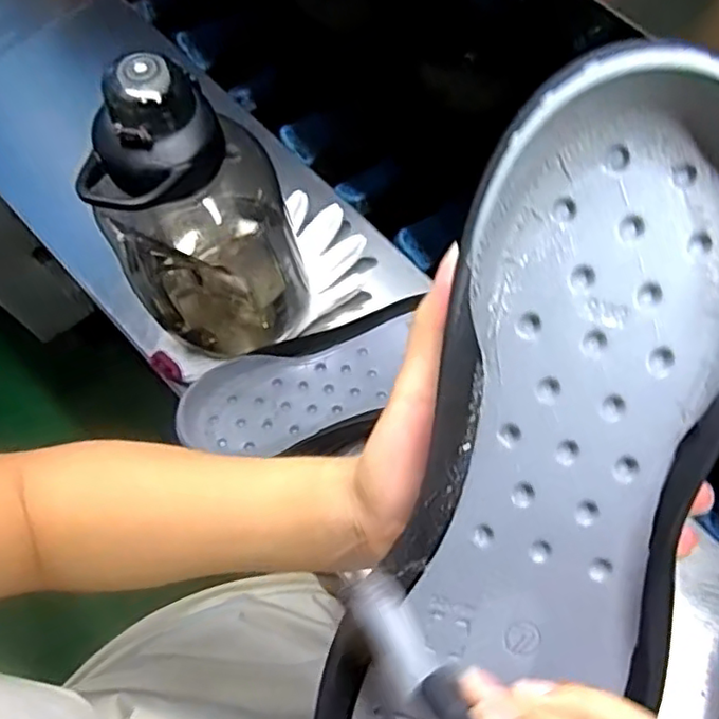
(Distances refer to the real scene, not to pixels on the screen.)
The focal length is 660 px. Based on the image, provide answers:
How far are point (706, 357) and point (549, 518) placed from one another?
0.246 feet

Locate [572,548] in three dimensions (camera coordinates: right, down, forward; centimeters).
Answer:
(7.8, 6.8, 22.0)

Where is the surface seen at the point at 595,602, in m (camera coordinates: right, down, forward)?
(0.087, 0.088, 0.217)

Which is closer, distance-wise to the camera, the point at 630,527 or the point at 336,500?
the point at 630,527

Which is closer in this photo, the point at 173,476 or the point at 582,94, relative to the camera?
the point at 582,94

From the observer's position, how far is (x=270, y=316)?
1.927 ft

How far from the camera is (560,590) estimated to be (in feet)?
0.73

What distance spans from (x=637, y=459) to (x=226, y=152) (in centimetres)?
35.9

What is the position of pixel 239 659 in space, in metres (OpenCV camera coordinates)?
(-0.080, 0.205, 0.427)

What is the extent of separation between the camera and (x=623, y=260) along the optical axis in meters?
0.22

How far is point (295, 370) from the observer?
56.1 cm

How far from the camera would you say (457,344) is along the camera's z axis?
220 mm

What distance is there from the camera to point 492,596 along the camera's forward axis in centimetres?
23.0

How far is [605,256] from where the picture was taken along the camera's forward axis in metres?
0.22

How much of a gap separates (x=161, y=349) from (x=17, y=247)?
0.69 metres

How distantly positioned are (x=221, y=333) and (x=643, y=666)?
0.47 m

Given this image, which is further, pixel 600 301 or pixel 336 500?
pixel 336 500

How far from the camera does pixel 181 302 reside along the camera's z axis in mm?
626

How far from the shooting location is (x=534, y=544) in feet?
0.74

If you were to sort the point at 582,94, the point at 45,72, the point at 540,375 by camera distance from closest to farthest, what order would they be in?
the point at 582,94
the point at 540,375
the point at 45,72

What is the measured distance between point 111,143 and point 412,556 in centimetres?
33.2

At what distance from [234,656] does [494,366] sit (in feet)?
1.03

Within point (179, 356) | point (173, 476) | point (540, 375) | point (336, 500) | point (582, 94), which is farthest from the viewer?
point (179, 356)
